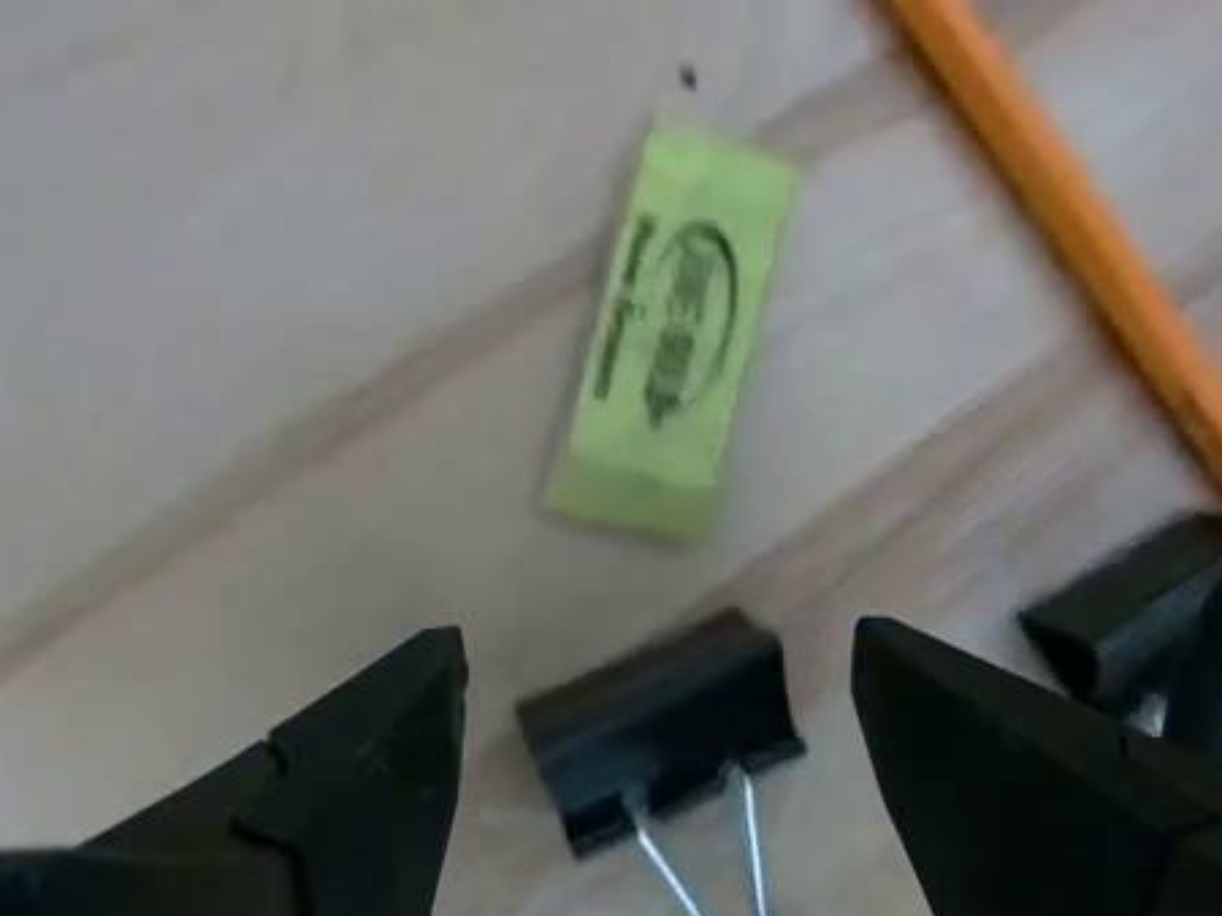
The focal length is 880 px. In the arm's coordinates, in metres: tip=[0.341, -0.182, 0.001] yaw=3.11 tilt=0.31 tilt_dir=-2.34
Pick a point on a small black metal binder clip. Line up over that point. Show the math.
Small black metal binder clip: pixel (665, 733)
Where the gripper would land: (654, 650)
Offset right in the picture ~ 0.001 m
Offset up in the picture ~ -0.009 m
Picture right, in the arm's axes = (cos(yaw), sin(yaw)) = (cos(3.11), sin(3.11)) = (-1.000, 0.032)
Picture up, in the arm's axes = (-sin(yaw), cos(yaw)) = (-0.032, -1.000)
Move = offset right * picture right + offset up * picture up = 0.001 * (-1.000, 0.032) + (-0.009) * (-0.032, -1.000) = (-0.001, 0.009) m
New position = tip + move = (0.341, -0.182) + (-0.001, 0.009) = (0.340, -0.173) m
Distance to move = sqrt((-0.001)**2 + 0.009**2) = 0.009 m
Lined up before moving (within 0.02 m)? 0.009 < 0.02, so yes
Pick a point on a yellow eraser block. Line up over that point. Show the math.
Yellow eraser block: pixel (667, 329)
Where the gripper would land: (654, 650)
Offset right in the picture ~ 0.002 m
Offset up in the picture ~ 0.039 m
Picture right, in the arm's axes = (cos(yaw), sin(yaw)) = (cos(3.11), sin(3.11)) = (-1.000, 0.032)
Picture up, in the arm's axes = (-sin(yaw), cos(yaw)) = (-0.032, -1.000)
Move = offset right * picture right + offset up * picture up = 0.002 * (-1.000, 0.032) + 0.039 * (-0.032, -1.000) = (-0.003, -0.039) m
New position = tip + move = (0.341, -0.182) + (-0.003, -0.039) = (0.338, -0.221) m
Distance to move = sqrt((-0.003)**2 + (-0.039)**2) = 0.039 m
Lined up before moving (within 0.02 m)? 0.039 >= 0.02, so no
